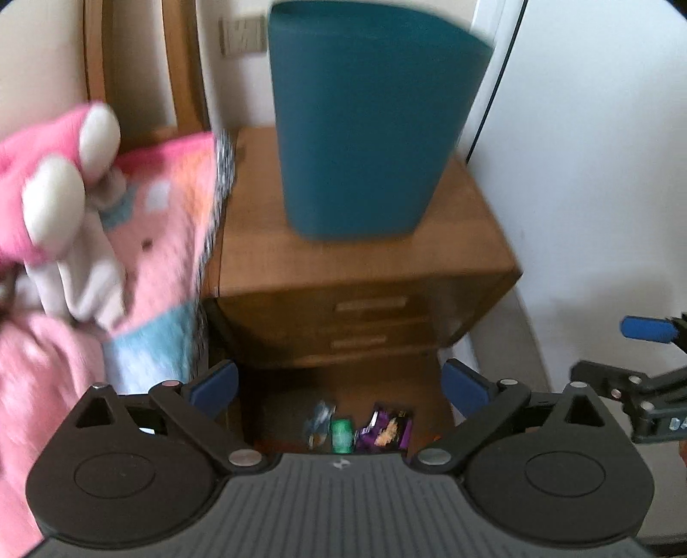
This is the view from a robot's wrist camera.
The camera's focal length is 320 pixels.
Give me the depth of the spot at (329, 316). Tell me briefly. 468 millimetres or so.
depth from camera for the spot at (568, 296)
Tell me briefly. About 435 millimetres.
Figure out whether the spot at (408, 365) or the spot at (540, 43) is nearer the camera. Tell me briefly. Going with the spot at (540, 43).
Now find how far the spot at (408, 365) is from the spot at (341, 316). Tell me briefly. Straight line: 406 millimetres.
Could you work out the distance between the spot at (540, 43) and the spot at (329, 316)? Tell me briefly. Estimated: 594 millimetres.
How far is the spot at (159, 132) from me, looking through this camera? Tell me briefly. Depth: 438 millimetres.
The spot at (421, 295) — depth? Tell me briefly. 457 millimetres from the camera.
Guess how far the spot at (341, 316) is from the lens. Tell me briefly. The spot at (341, 316) sits about 475 millimetres away.
